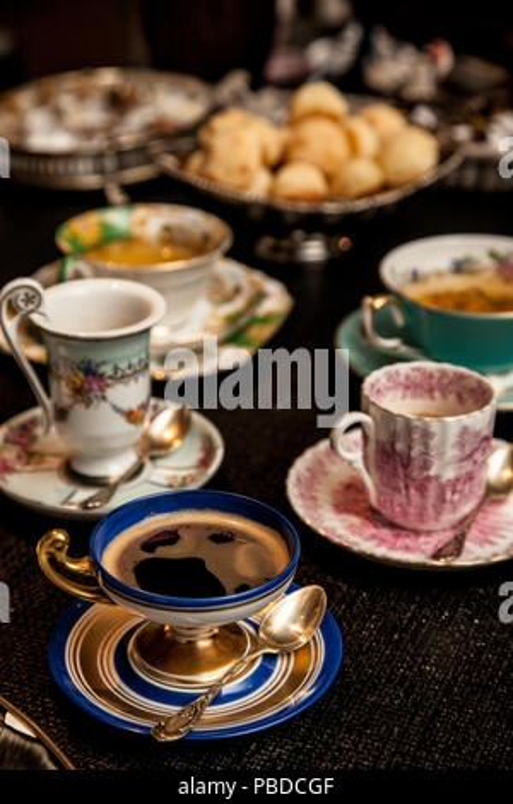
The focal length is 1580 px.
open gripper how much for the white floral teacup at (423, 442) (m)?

0.077 metres

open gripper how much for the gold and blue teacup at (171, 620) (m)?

0.098 metres

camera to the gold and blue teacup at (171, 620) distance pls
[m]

0.643 metres

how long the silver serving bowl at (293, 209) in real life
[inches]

7.9 inches

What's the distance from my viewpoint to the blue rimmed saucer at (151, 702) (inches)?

25.9 inches

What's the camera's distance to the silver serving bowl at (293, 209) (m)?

1.086 metres

